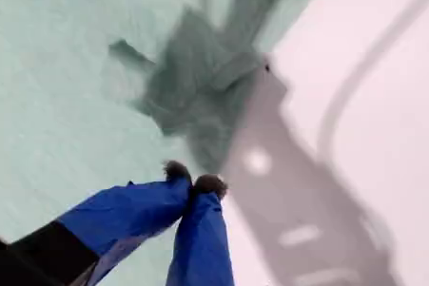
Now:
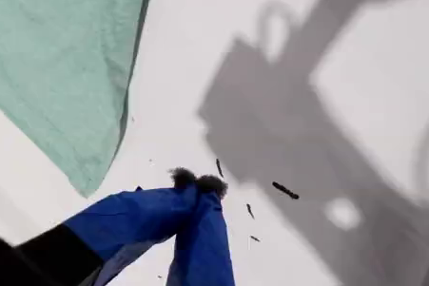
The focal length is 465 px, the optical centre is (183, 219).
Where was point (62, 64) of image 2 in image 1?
[58, 170]
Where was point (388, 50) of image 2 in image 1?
[353, 191]
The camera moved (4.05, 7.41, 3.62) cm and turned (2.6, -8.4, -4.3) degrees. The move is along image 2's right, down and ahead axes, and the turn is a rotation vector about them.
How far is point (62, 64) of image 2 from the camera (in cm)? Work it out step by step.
In image 1: (58, 170)
Lens distortion: small
Corrected for the turn = (58, 170) rotated by (-2.6, 8.4, 4.3) degrees = (132, 186)
Disparity in y = 186 - 64 = 122 px
Pixels from centre = 186 - 219 = -33 px
Depth = (focal length * move down - pixels from centre * move ahead) / disparity = (465 * 7.41 - (-33) * 3.62) / 122 = (3445.65 - (-119.46)) / 122 = 3565.11 / 122 = 29.2 cm
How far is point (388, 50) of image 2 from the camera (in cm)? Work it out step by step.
In image 1: (353, 191)
Lens distortion: small
Corrected for the turn = (353, 191) rotated by (-2.6, 8.4, 4.3) degrees = (436, 227)
Disparity in y = 227 - 50 = 177 px
Pixels from centre = 227 - 219 = 8 px
Depth = (focal length * move down - pixels from centre * move ahead) / disparity = (465 * 7.41 - 8 * 3.62) / 177 = (3445.65 - 28.96) / 177 = 3416.69 / 177 = 19.3 cm
